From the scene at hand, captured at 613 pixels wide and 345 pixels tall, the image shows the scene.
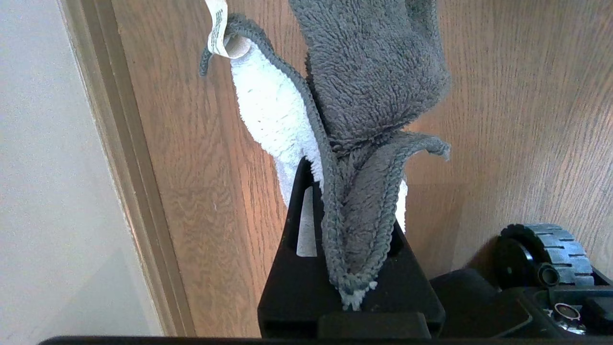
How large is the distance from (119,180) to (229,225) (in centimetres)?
18.4

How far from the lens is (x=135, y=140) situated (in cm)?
45.3

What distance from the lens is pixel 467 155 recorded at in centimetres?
46.4

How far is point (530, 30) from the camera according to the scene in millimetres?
401

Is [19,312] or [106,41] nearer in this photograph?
[19,312]

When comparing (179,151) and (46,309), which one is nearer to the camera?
(46,309)

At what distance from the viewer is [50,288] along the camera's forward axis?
0.345 metres

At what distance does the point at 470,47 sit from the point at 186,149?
16.85 inches

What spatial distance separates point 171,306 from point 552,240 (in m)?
0.622

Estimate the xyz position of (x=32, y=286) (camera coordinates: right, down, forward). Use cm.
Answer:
(-29.0, 11.6, 32.5)

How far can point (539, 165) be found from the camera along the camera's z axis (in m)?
0.469

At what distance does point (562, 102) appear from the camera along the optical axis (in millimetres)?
434

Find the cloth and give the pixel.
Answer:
(374, 77)

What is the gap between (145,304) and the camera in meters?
0.506

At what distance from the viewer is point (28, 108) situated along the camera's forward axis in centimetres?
31.0

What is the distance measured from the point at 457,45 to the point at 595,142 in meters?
0.262

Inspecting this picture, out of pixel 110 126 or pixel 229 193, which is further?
pixel 229 193

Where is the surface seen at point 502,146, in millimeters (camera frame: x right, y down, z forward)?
(290, -45, 459)
